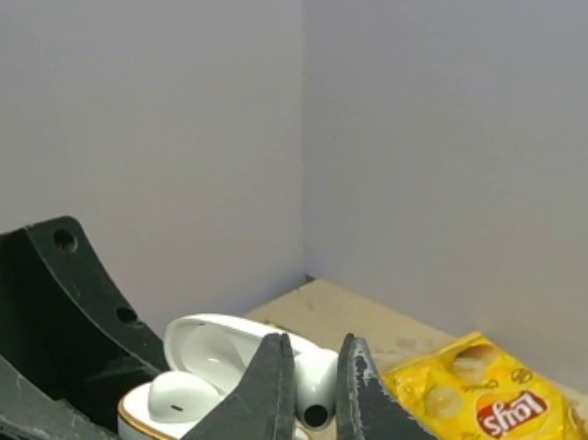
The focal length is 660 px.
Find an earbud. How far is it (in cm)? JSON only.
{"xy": [180, 396], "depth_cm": 16.0}
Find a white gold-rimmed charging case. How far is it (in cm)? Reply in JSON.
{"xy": [195, 349], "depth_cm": 17.5}
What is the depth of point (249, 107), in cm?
90.4
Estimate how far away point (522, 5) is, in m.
0.700
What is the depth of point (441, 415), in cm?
72.6
